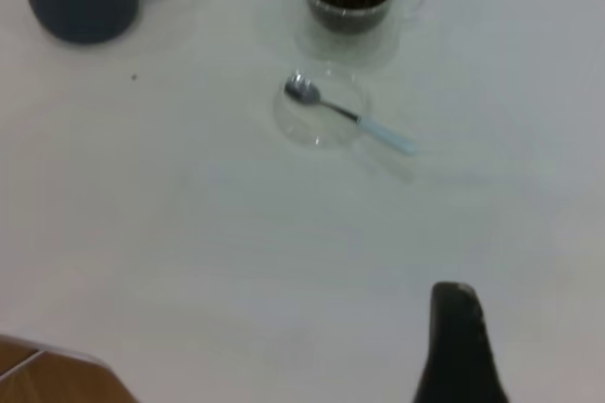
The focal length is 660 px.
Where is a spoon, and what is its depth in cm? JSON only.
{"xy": [300, 88], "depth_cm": 59.1}
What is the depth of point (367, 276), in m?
0.49
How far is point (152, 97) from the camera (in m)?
0.57
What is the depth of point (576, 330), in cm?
48.3
